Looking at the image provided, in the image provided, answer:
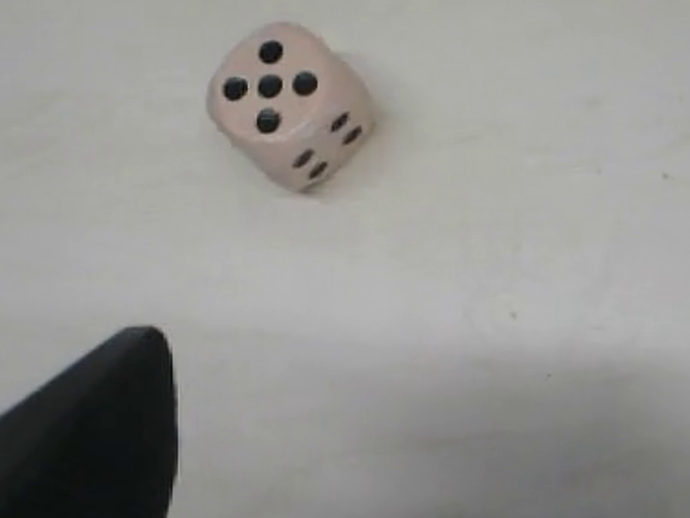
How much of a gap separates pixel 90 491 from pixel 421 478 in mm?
119

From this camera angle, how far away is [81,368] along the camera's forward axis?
0.352 ft

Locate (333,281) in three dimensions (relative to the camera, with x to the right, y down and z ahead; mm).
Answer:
(-3, 5, 219)

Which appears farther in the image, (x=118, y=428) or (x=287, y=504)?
(x=287, y=504)

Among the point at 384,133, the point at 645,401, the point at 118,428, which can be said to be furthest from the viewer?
the point at 384,133

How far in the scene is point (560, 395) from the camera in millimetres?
203

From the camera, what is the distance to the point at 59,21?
0.815 ft

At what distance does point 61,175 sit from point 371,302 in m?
0.090

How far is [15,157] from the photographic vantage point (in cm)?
24.5

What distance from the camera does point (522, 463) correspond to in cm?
20.3

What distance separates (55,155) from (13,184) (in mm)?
13

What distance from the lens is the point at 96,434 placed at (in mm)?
101

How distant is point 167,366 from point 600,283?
0.374ft

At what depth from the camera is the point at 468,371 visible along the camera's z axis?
0.684 ft

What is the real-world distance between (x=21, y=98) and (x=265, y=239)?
0.264 feet

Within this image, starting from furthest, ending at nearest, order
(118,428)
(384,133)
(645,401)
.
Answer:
(384,133), (645,401), (118,428)

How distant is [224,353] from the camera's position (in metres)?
0.223

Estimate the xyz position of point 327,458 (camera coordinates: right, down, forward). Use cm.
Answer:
(-0.4, 4.5, 21.4)

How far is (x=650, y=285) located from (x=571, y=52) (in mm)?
59

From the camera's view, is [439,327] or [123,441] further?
[439,327]

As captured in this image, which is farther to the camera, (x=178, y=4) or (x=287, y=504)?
(x=178, y=4)

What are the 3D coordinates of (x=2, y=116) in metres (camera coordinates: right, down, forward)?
(-0.091, -0.039, 0.248)

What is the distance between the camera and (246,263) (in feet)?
0.739
